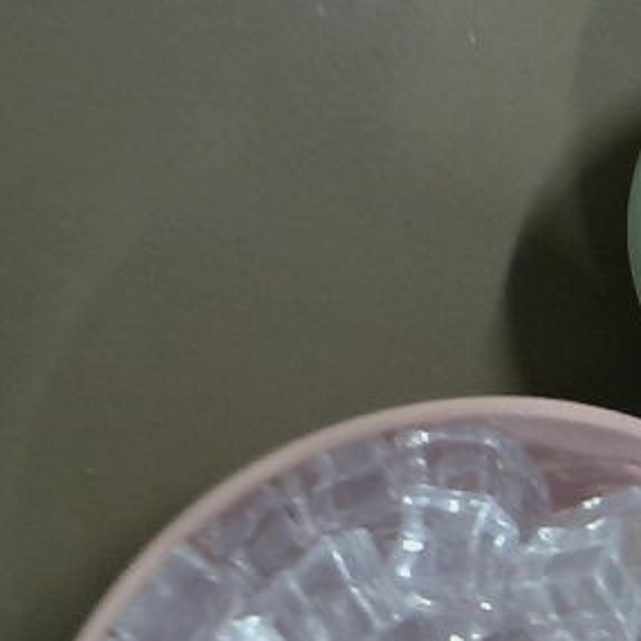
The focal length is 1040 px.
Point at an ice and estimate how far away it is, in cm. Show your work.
Position in the image: (456, 545)
Edges: (443, 610), (466, 493)
Span in pixels = √((466 − 443)² + (610 − 493)²) = 119 px
Real span ≈ 2.8 cm
Depth = focal length × real span ÷ span in pixels = 1040 × 2.8 ÷ 119 = 24.5 cm
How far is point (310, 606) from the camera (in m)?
0.24
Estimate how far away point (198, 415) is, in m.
0.30
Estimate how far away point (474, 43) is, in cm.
30.8
